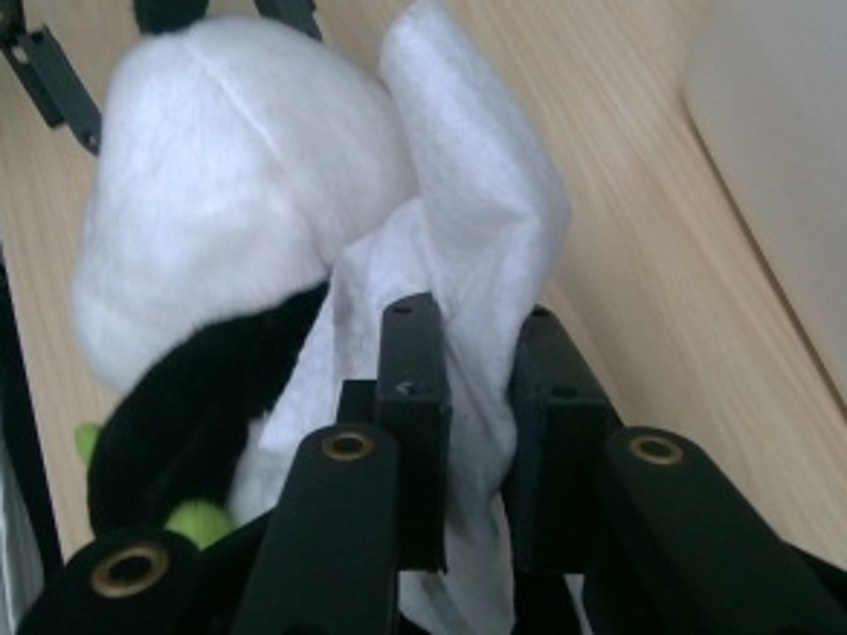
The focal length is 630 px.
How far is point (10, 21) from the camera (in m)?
0.16
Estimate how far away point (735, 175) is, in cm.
25.1
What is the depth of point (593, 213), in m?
0.27
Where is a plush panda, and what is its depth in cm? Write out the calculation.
Position in the image: (256, 166)
Edge pixels: (193, 502), (282, 26)
Size in the image = sqrt((282 - 193)^2 + (502 - 26)^2) = 484 px
True size ≈ 11.3 cm
Depth = focal length * true size / size in the image = 630 * 11.3 / 484 = 14.7 cm
